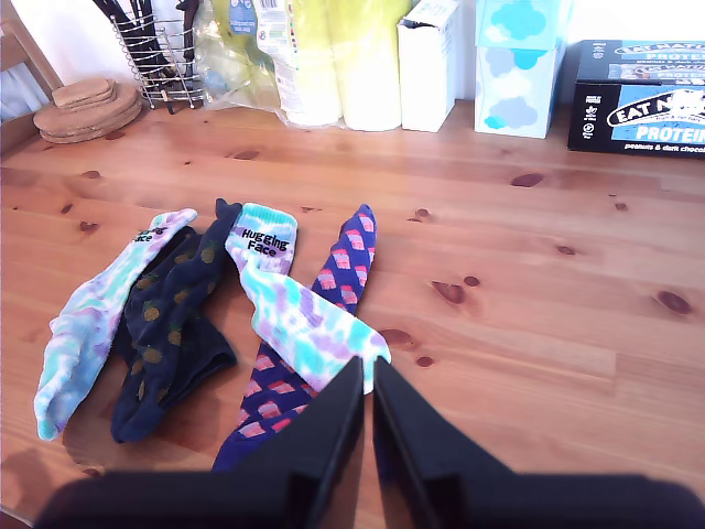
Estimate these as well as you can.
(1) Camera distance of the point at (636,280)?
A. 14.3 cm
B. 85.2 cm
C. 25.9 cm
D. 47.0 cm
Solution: D
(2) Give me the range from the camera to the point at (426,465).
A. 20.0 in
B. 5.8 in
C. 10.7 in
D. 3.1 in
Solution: D
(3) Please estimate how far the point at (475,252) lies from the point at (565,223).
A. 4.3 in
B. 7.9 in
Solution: A
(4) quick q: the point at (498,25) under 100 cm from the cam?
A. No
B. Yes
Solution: B
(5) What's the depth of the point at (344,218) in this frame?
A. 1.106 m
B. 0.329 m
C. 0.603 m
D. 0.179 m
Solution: C
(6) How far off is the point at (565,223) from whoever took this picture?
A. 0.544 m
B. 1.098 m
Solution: A
